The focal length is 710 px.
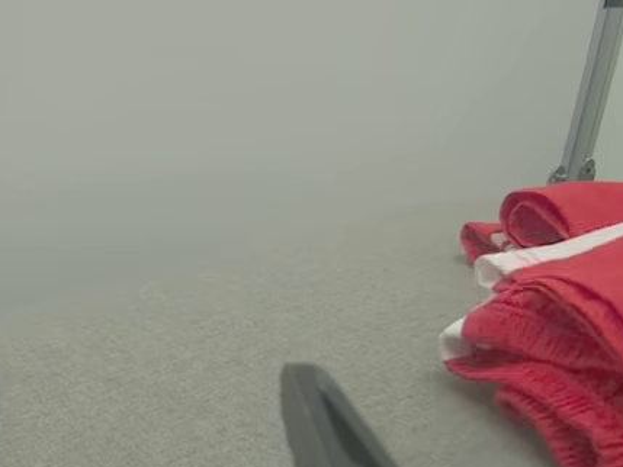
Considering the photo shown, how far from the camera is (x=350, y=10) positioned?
2.822 feet

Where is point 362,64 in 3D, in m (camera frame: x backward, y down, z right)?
(-0.898, -0.193, 0.053)

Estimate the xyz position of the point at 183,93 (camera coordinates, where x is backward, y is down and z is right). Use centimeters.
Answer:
(-74.5, -14.3, -13.2)

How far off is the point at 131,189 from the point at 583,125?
2.548 feet

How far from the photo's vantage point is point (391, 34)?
36.00 inches

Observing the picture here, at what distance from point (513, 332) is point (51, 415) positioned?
184mm

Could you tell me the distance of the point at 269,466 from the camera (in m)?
0.251

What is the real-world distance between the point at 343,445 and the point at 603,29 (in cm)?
120.9

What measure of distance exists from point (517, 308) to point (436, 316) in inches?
3.55

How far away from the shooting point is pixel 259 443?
262 mm

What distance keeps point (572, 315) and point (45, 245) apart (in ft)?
1.783

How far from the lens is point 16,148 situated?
641mm

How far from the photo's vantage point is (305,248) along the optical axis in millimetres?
474

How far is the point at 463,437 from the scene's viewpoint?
28.1 cm

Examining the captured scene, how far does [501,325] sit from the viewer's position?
29.4cm

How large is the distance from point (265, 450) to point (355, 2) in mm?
691

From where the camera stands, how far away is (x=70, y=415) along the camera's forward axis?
27.0cm

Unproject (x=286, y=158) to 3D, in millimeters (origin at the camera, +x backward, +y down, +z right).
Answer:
(-866, -85, -32)
